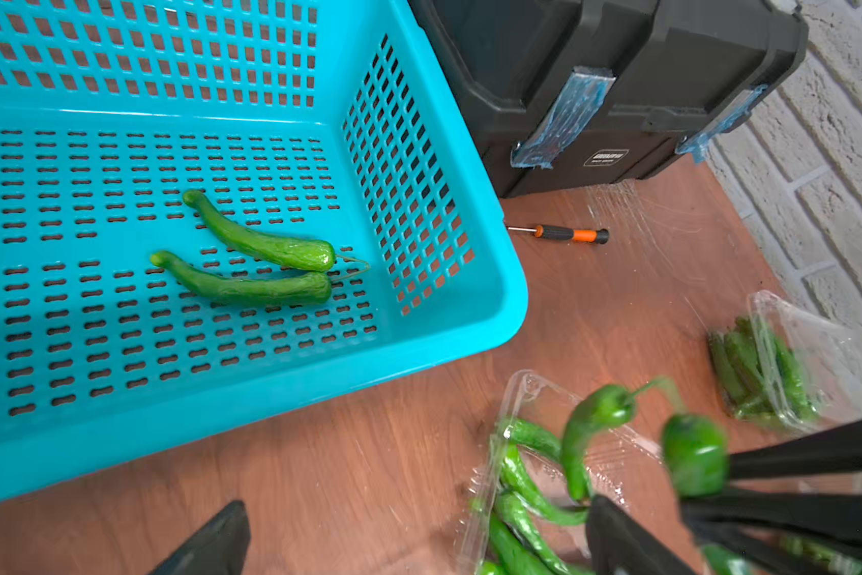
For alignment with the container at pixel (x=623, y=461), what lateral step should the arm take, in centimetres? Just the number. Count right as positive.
16.9
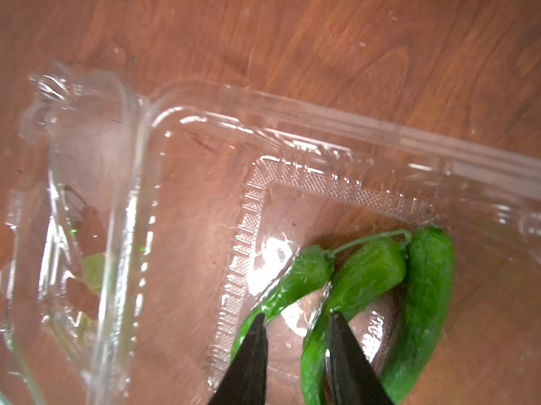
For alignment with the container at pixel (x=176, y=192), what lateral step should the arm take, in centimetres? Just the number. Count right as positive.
-7.3
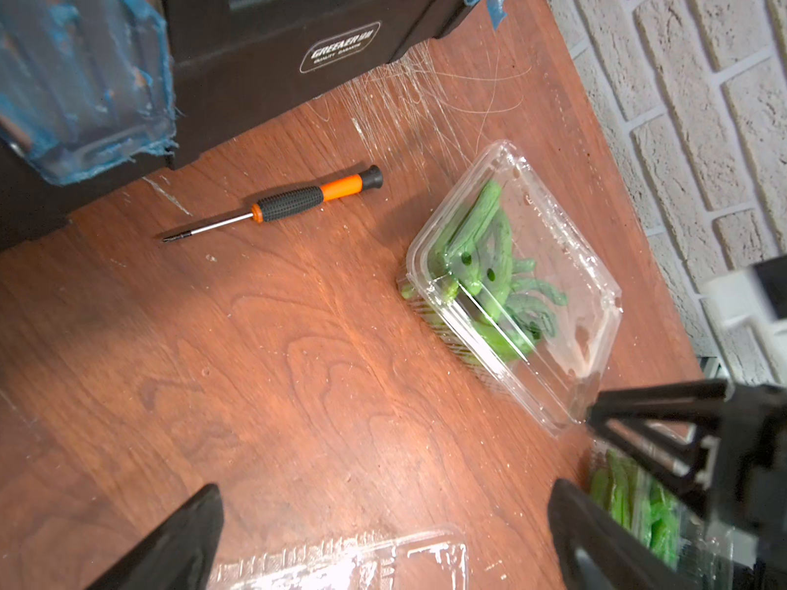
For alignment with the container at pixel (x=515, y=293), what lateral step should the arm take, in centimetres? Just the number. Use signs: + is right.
10.1
